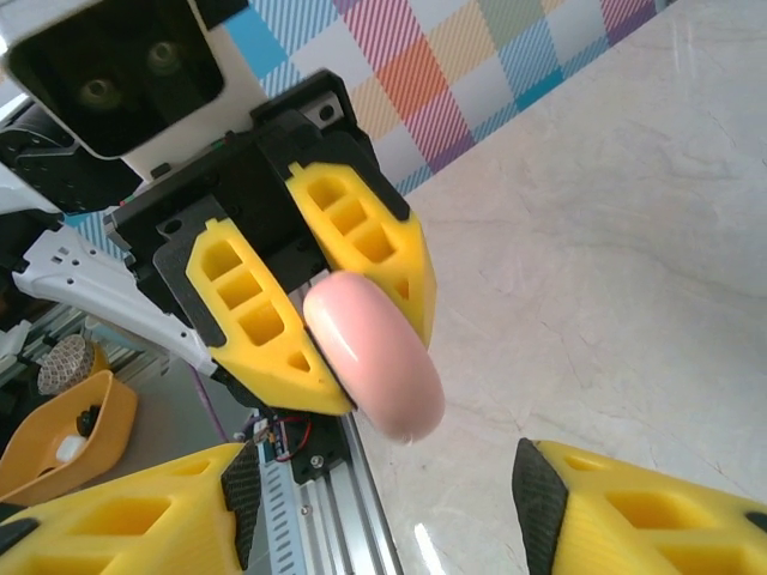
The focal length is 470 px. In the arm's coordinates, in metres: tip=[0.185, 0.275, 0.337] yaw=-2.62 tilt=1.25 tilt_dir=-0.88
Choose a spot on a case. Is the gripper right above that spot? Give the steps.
Case: pixel (374, 353)
Going straight down, the gripper lands: below the image
Error right in the image ≈ 0.000 m
Error up in the image ≈ 0.026 m
Image right, in the arm's axes = (cos(yaw), sin(yaw)) = (cos(-2.62), sin(-2.62)) = (-0.867, -0.498)
Image up, in the arm's axes = (-sin(yaw), cos(yaw)) = (0.498, -0.867)
Move = error right × image right + error up × image up = 0.000 × (-0.867, -0.498) + 0.026 × (0.498, -0.867) = (0.013, -0.023) m
New position = tip + move = (0.185, 0.275) + (0.013, -0.023) = (0.198, 0.252) m
Length of the move = √(0.013² + (-0.023)²) = 0.026 m
Lined up (within 0.02 m)? 0.026 ≥ 0.02, so no
